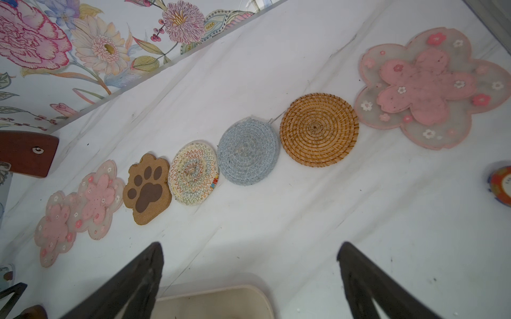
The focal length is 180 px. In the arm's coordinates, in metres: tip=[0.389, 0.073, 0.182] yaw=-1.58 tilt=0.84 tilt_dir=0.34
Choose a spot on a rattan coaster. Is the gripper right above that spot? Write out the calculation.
Rattan coaster: pixel (320, 121)
Going straight down, the gripper lands at: (290, 226)
Offset right in the picture ≈ 0.054 m
Offset up in the picture ≈ 0.138 m
Picture right, in the arm's axes = (cos(yaw), sin(yaw)) = (cos(-1.58), sin(-1.58)) = (-0.009, -1.000)
Picture up, in the arm's axes = (-sin(yaw), cos(yaw)) = (1.000, -0.009)
Move = offset right * picture right + offset up * picture up = 0.054 * (-0.009, -1.000) + 0.138 * (1.000, -0.009) = (0.138, -0.055) m
Target = tip + move = (0.389, 0.073) + (0.138, -0.055) = (0.527, 0.018) m
Distance to move = sqrt(0.138^2 + (-0.055)^2) = 0.149 m
Lined up (within 0.02 m)? 0.149 >= 0.02, so no
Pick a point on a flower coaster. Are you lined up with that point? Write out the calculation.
Flower coaster: pixel (100, 188)
Going straight down, the gripper lands at: (290, 226)
Offset right in the picture ≈ -0.412 m
Offset up in the picture ≈ 0.064 m
Picture right, in the arm's axes = (cos(yaw), sin(yaw)) = (cos(-1.58), sin(-1.58)) = (-0.009, -1.000)
Picture up, in the arm's axes = (-sin(yaw), cos(yaw)) = (1.000, -0.009)
Move = offset right * picture right + offset up * picture up = -0.412 * (-0.009, -1.000) + 0.064 * (1.000, -0.009) = (0.068, 0.411) m
Target = tip + move = (0.389, 0.073) + (0.068, 0.411) = (0.457, 0.484) m
Distance to move = sqrt(0.068^2 + 0.411^2) = 0.417 m
Lined up (within 0.02 m)? 0.417 >= 0.02, so no
